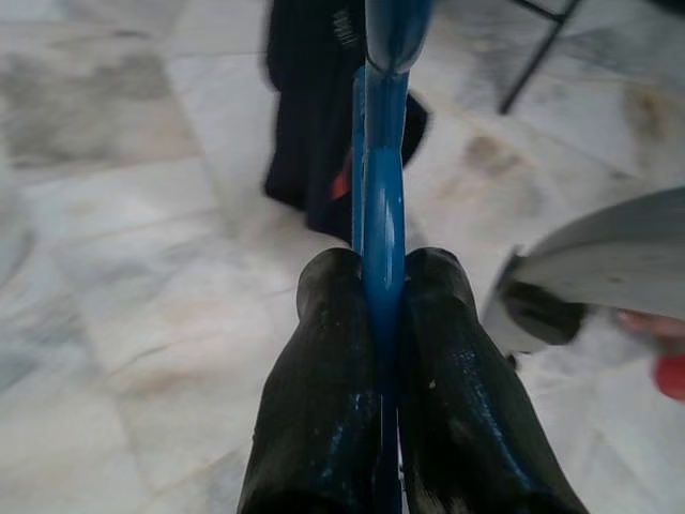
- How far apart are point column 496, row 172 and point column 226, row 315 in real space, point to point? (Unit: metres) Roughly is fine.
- ~0.58 m
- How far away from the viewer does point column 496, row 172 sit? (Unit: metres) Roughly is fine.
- About 0.85 m.
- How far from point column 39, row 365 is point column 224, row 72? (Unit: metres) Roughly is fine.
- Somewhere around 0.60 m.
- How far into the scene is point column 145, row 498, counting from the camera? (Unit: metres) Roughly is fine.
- Close to 0.62 m.
